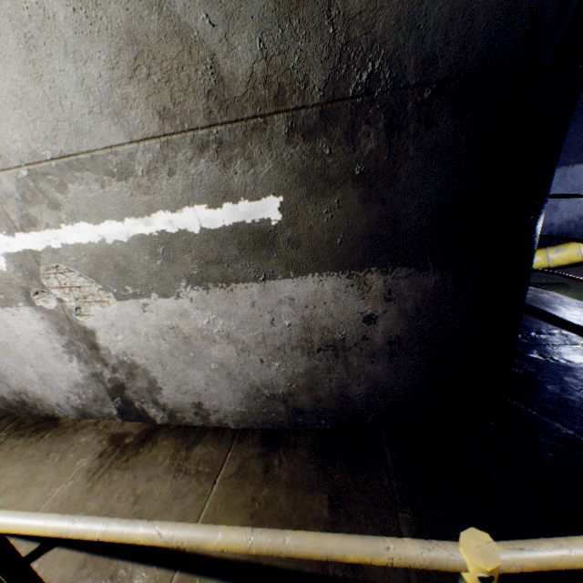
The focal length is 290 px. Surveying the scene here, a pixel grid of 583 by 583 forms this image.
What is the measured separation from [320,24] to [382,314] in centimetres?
152

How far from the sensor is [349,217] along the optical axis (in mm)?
1661

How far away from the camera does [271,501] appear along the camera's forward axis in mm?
1923

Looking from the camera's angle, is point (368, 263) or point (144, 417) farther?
point (144, 417)

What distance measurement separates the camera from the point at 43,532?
2.44 ft

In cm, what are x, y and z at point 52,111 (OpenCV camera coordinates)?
(-126, -95, 154)

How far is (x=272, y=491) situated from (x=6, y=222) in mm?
2629

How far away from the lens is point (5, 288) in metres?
2.38

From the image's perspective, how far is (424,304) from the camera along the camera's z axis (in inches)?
73.6

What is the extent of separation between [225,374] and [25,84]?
2.06m

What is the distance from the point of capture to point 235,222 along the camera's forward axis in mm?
1761

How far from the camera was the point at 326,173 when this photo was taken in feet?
5.12

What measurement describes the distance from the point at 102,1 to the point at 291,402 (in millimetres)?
2485

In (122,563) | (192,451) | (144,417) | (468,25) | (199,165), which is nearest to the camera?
(468,25)

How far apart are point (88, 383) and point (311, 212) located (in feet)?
8.52

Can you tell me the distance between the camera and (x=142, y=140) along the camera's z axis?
5.15 feet

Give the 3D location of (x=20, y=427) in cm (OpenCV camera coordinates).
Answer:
(-275, 138, 296)

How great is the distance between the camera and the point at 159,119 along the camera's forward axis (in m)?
1.50

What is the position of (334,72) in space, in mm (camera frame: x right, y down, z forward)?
(195, -986, 1312)

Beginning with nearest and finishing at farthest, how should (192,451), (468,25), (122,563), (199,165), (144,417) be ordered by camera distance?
(468,25), (199,165), (122,563), (192,451), (144,417)

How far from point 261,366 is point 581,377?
271cm

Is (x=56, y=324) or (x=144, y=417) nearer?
(x=56, y=324)

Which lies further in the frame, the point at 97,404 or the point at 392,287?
the point at 97,404
